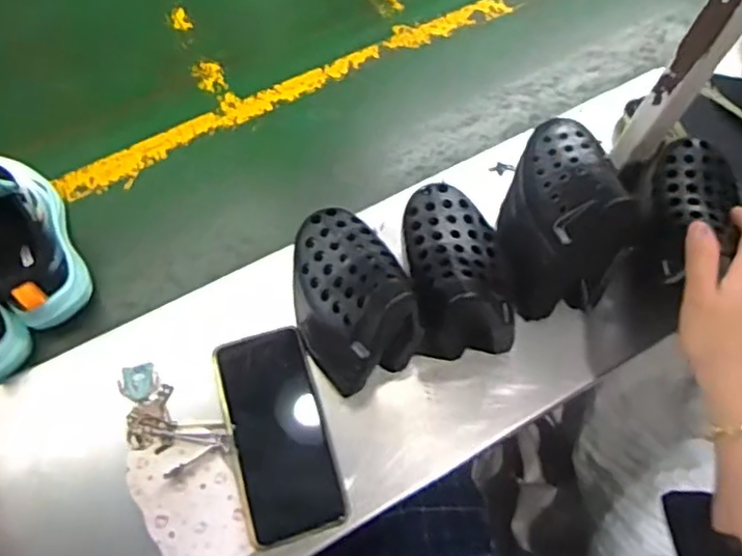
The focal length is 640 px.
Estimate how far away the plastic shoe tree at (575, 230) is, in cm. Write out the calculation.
Opposite edges: (548, 119), (548, 316)
Real size across the line of sight ≈ 17.0 cm
Size in the image = 316 - 119 = 197 px
Distance from the camera = focal length * real size / size in the image = 640 * 17.0 / 197 = 55.2 cm
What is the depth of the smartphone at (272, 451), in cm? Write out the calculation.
Opposite edges: (251, 336), (303, 535)
Real size across the line of sight ≈ 16.3 cm
Size in the image = sqrt((303 - 251)^2 + (535 - 336)^2) = 206 px
Distance from the camera = focal length * real size / size in the image = 640 * 16.3 / 206 = 50.6 cm
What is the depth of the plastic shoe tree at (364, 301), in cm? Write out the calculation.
Opposite edges: (346, 209), (346, 397)
Real size across the line of sight ≈ 14.9 cm
Size in the image = 397 - 209 = 188 px
Distance from the camera = focal length * real size / size in the image = 640 * 14.9 / 188 = 50.7 cm
